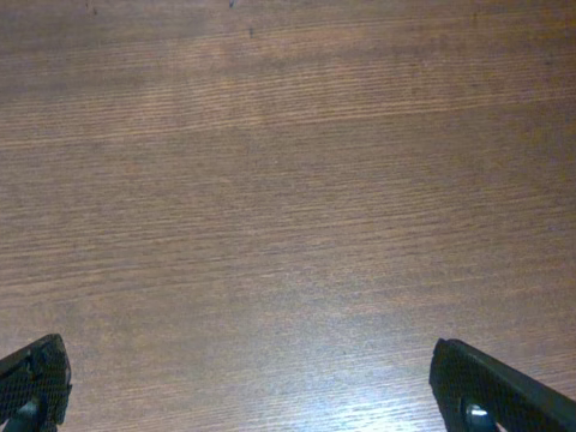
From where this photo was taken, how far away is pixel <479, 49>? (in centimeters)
31.7
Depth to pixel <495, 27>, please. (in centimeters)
32.1
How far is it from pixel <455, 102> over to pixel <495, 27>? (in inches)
2.9
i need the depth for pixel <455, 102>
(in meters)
0.310
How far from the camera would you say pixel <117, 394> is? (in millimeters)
247
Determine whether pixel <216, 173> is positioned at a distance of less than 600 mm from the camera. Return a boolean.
true
